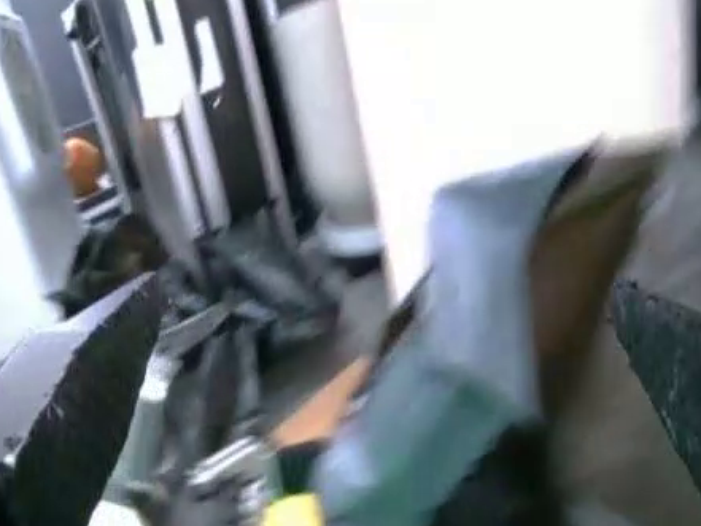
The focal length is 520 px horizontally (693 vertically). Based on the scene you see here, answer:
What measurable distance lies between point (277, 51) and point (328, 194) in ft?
0.85

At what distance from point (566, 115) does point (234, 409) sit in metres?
0.54

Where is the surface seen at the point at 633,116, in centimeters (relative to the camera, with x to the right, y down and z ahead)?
(26.7, -10.4, 50.1)

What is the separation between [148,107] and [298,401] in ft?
1.78

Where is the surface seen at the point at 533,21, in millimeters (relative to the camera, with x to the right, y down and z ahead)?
(190, -188, 549)

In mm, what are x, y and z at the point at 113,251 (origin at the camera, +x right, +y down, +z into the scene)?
(-524, -18, 1118)

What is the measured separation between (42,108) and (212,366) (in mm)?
1065

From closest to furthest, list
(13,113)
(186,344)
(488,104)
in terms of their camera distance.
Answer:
1. (488,104)
2. (186,344)
3. (13,113)

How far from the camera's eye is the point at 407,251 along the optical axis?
0.80 meters

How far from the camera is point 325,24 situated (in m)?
1.03

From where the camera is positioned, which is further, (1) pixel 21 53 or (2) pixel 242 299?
(1) pixel 21 53

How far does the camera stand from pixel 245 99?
1.14 m

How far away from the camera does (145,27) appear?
100.4 cm

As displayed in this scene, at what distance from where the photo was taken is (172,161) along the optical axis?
1062 millimetres

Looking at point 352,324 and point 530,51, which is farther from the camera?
point 352,324

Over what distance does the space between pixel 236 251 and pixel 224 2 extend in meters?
0.42

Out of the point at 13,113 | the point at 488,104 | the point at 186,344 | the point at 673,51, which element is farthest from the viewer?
the point at 13,113

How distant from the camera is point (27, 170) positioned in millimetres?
1308

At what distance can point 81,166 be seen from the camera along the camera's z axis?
2106mm

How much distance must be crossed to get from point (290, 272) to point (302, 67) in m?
0.35

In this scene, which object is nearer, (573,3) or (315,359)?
(573,3)

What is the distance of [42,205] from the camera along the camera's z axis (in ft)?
4.53

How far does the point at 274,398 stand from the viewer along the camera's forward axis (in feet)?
2.81
